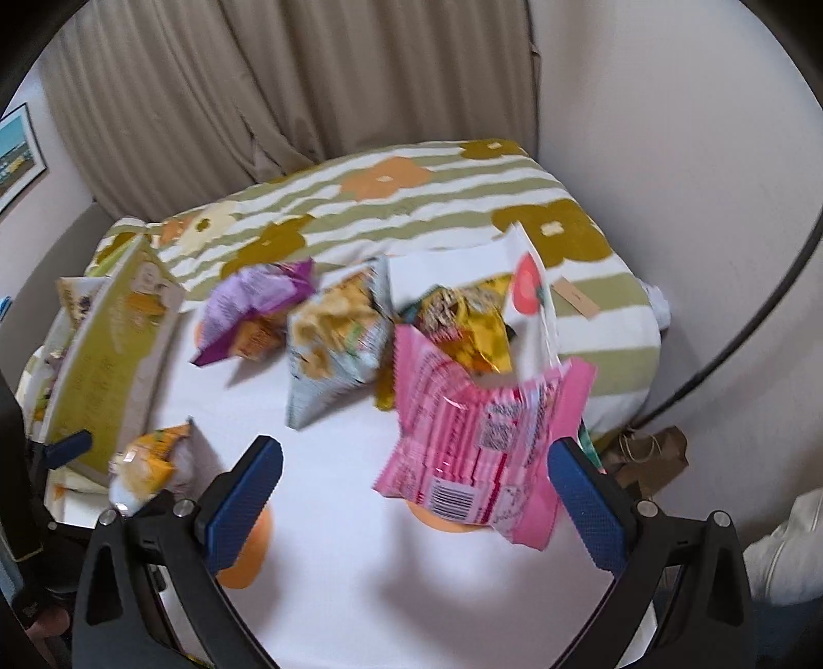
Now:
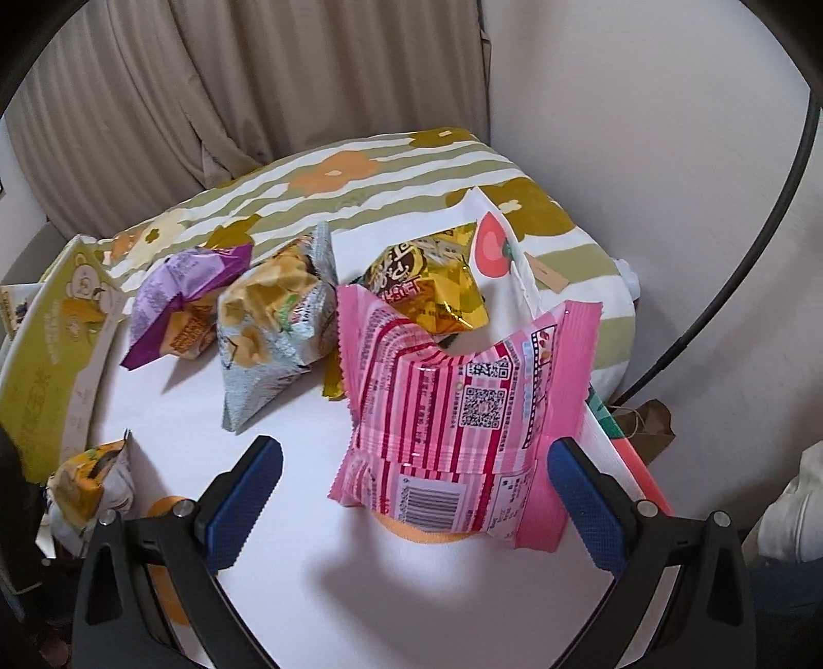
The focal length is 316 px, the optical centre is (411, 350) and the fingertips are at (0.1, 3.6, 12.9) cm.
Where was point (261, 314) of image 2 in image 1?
[329, 337]
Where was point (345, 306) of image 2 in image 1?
[403, 345]
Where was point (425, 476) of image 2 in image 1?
[451, 480]
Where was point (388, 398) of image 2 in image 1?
[431, 422]
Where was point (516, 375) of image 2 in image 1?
[524, 415]
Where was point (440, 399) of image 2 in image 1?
[468, 428]
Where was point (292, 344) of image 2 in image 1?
[354, 365]
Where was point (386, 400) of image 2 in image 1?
[430, 423]
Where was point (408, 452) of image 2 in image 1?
[441, 461]
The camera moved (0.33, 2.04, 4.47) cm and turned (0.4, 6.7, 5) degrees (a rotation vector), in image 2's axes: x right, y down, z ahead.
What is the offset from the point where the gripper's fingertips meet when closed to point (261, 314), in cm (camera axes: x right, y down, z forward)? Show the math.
Same point in image 1: (329, 337)
Lens distortion: too large to triangulate
Estimated depth ≈ 16.9 cm
Right of the camera ≈ -8.8 cm
Down from the camera ≈ -2.1 cm
From the fingertips = (right, down, depth) - fingertips = (-8.8, -2.1, 16.9) - (0.1, 3.6, 12.9) = (-8.9, -5.7, 4.0) cm
Between the fingers? no
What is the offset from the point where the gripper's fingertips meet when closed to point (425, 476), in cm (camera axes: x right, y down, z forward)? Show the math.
Same point in image 1: (451, 480)
Lens distortion: small
With the camera's turn undone = (451, 480) rotated by (-0.4, -6.7, -5) degrees = (425, 479)
Shift in y = 479 - 476 = 3 px, too small to triangulate
Estimated depth ≈ 11.3 cm
Right of the camera ≈ 0.5 cm
Down from the camera ≈ 4.8 cm
From the fingertips = (right, down, depth) - fingertips = (0.5, 4.8, 11.3) - (0.1, 3.6, 12.9) = (0.4, 1.2, -1.6) cm
Between the fingers? yes
